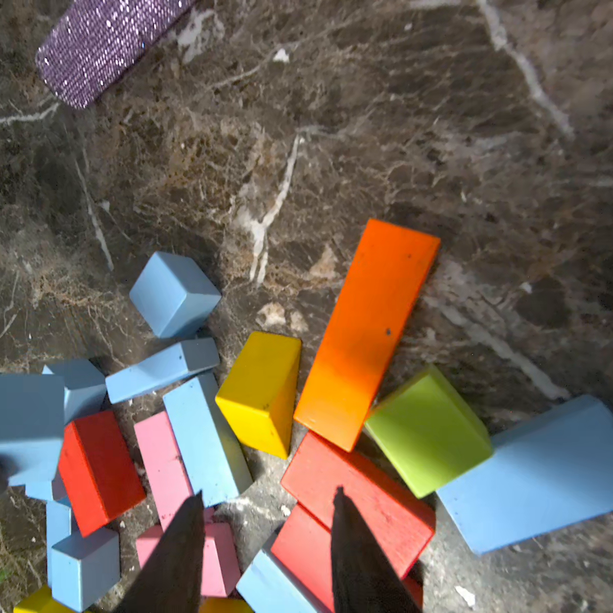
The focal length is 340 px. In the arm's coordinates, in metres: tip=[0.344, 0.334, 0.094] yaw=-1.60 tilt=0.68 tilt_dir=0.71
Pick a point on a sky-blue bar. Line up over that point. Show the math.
Sky-blue bar: at (208, 441)
Spot straight below the gripper: (334, 443)
Offset right in the picture ≈ -0.068 m
Offset up in the picture ≈ -0.009 m
Picture right, in the arm's axes = (cos(yaw), sin(yaw)) = (cos(-1.60), sin(-1.60)) = (-0.029, -1.000)
Picture up, in the arm's axes = (-sin(yaw), cos(yaw)) = (1.000, -0.029)
Move = offset right × picture right + offset up × picture up = -0.068 × (-0.029, -1.000) + (-0.009) × (1.000, -0.029) = (-0.007, 0.068) m
New position = tip + move = (0.344, 0.334) + (-0.007, 0.068) = (0.337, 0.402) m
Length of the move = √((-0.007)² + 0.068²) = 0.068 m
Lined up before moving (within 0.02 m)? 0.068 ≥ 0.02, so no
